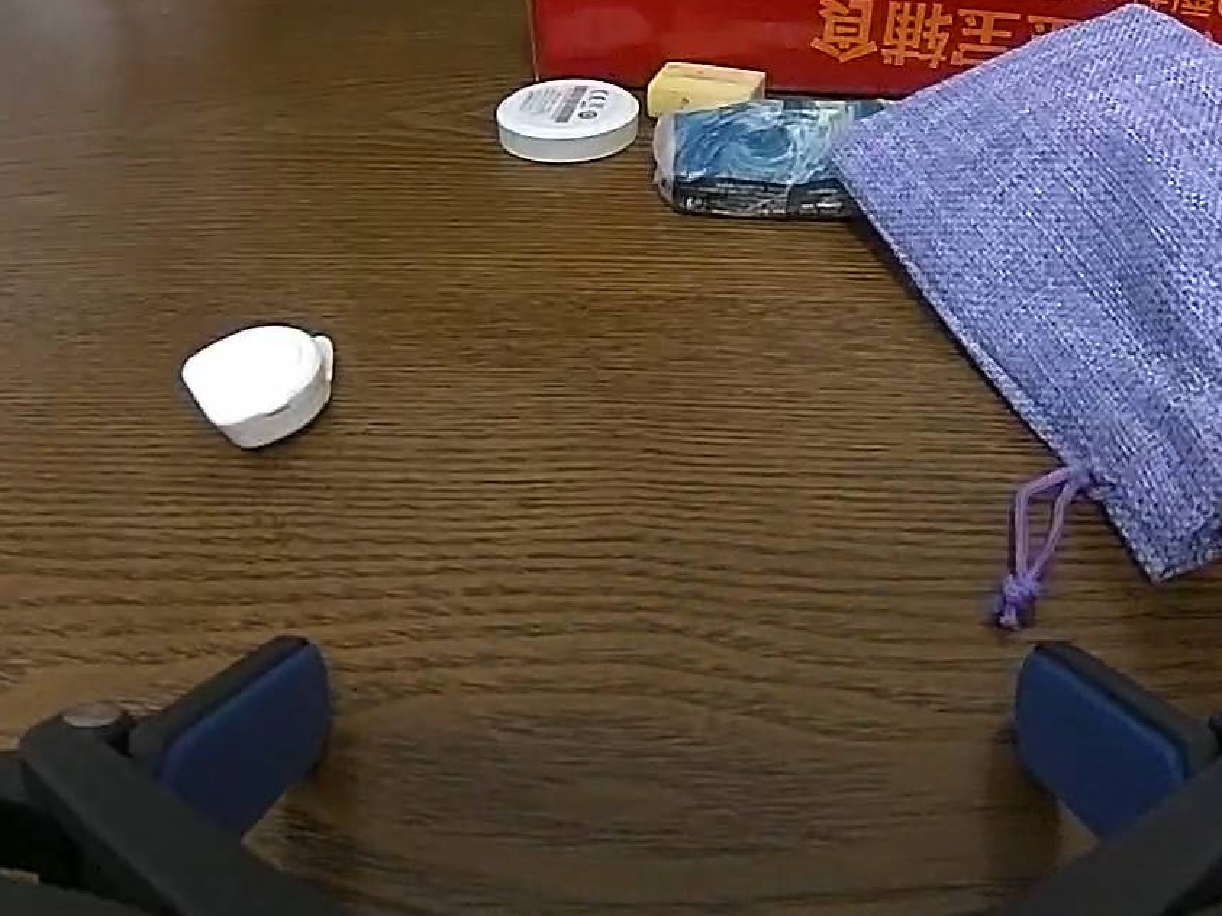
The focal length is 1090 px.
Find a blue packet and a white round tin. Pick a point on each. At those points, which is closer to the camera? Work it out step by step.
Blue packet: at (755, 155), depth ≈ 26.3 cm
White round tin: at (567, 122), depth ≈ 29.4 cm
Compare the depths: 26.3 < 29.4
Closer to the camera: blue packet
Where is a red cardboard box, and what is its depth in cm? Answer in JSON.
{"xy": [987, 10], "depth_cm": 30.2}
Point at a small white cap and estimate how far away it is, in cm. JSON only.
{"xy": [258, 383], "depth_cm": 19.5}
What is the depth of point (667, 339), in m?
0.227
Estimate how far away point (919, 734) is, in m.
0.151
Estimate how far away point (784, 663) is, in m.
0.162
